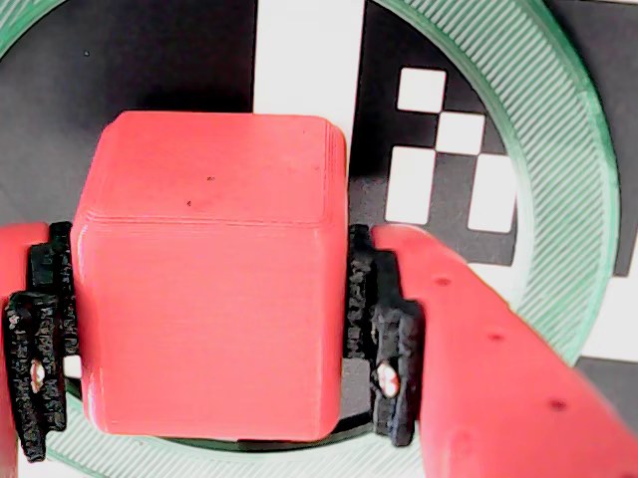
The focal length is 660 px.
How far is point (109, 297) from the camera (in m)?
0.12
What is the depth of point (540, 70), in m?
0.14
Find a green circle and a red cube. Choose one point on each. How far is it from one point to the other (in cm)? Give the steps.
Green circle: pixel (508, 45), depth ≈ 14.4 cm
Red cube: pixel (209, 236), depth ≈ 11.3 cm
Difference across the image ≈ 7.3 cm
Depth difference = 14.4 - 11.3 = 3.1 cm
Total distance = √(difference across the image² + depth difference²) = √(7.3² + 3.1²) = 7.9 cm
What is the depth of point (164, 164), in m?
0.12
